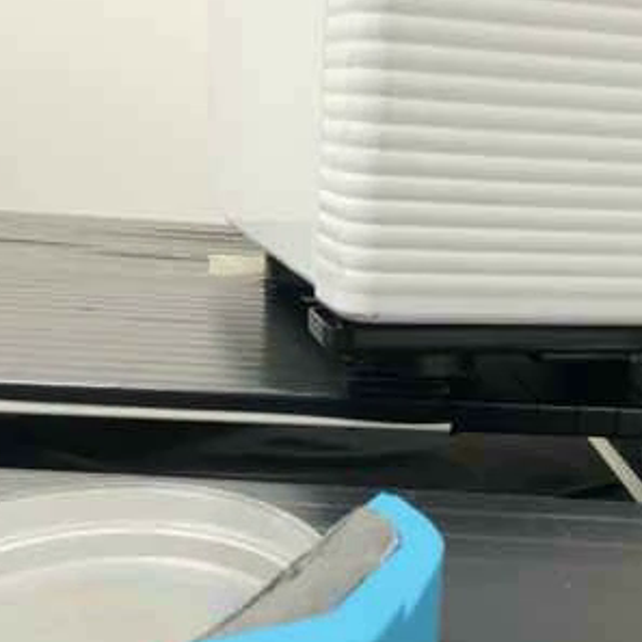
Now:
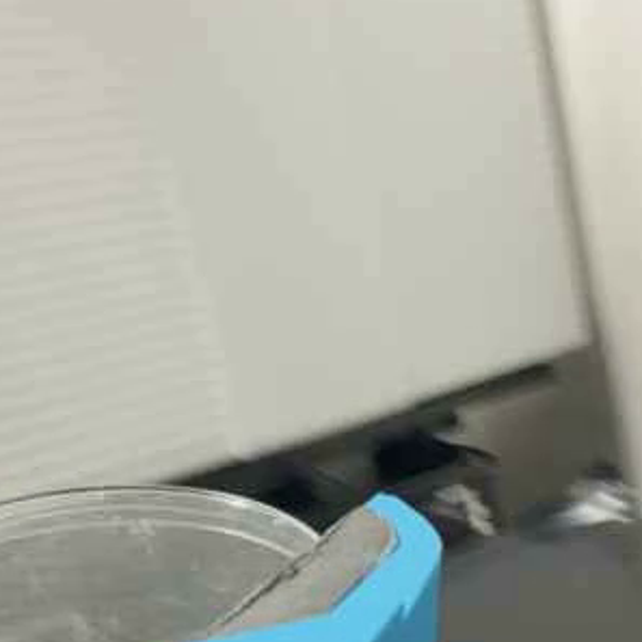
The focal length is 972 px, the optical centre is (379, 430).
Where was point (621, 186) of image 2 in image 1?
out of view
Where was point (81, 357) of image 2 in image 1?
[584, 175]
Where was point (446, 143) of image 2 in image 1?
out of view
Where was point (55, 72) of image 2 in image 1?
out of view
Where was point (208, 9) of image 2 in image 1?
out of view
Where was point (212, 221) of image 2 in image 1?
out of view
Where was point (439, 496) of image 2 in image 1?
out of view
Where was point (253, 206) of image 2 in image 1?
out of view
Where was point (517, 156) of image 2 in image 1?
out of view
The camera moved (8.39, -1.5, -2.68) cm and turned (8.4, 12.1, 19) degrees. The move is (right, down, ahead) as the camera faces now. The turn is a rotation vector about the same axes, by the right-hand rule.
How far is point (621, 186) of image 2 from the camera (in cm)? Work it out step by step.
Same point in image 1: out of view, so can't triangulate
Depth by eye ~ 42.7 cm
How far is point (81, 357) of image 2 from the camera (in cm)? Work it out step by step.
Same point in image 1: (584, 175)
Lens distortion: small
Without the rotation = (584, 175) rotated by (-8.4, -12.1, -19) degrees = (309, 306)
Disparity in x = 309 - 81 = 228 px
Pixels from centre = 309 - 379 = -70 px
Depth = (focal length * move right - pixels from centre * move ahead) / disparity = (972 * 8.39 - (-70) * (-2.68)) / 228 = (8155.08 - 187.6) / 228 = 7967.48 / 228 = 34.9 cm
